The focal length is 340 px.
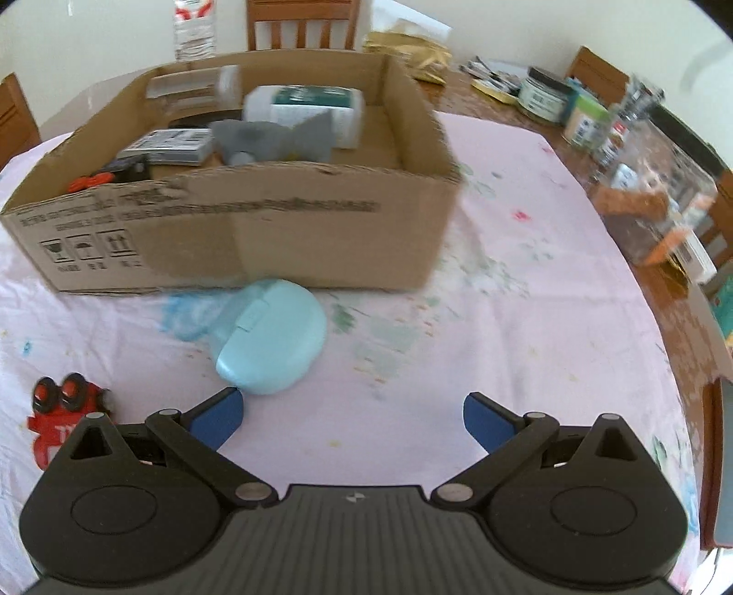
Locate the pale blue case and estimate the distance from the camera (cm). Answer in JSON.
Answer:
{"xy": [273, 337], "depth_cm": 14.2}

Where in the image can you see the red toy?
[60,408]

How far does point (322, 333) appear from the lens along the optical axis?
0.15 metres

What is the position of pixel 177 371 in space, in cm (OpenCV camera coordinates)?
(-8.9, 2.8, 15.2)

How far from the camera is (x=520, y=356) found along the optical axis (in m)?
0.17

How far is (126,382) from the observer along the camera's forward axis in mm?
144

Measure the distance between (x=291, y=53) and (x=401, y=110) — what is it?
134 millimetres

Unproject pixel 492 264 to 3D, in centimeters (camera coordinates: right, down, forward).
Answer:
(8.9, -3.3, 20.8)

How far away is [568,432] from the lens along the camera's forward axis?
3.08 inches

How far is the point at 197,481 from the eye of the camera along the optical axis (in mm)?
55

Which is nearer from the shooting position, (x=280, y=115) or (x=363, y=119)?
(x=280, y=115)

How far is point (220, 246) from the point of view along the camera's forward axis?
0.14m

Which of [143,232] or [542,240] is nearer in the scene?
[143,232]

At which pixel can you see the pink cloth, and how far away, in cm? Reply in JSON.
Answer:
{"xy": [527, 321], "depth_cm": 18.8}

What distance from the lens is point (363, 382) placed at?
159 mm

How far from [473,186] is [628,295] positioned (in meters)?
0.16

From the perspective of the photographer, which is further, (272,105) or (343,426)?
(272,105)

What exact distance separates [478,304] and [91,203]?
0.21 m

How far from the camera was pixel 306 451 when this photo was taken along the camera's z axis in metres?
0.14

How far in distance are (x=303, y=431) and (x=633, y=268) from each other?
0.31 meters
